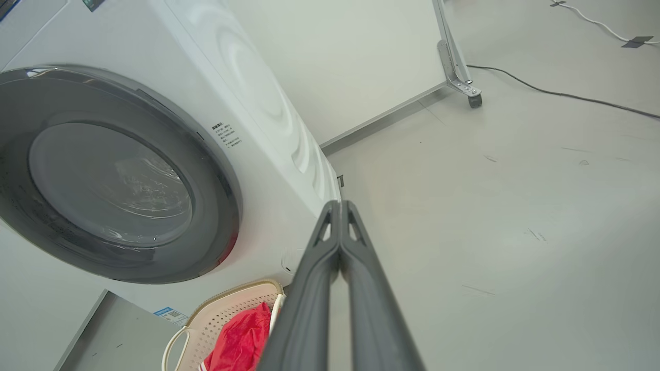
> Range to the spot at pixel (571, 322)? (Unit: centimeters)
About 38.5 centimeters from the camera.
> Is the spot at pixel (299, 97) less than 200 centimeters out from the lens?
yep
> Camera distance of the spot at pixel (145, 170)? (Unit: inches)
The depth is 19.1 inches.
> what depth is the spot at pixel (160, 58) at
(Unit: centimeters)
Estimated at 36.7 centimeters.
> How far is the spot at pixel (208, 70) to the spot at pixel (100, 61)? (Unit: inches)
They're about 5.8 inches apart.
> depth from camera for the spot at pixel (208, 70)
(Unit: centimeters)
Looks like 39.7 centimeters.
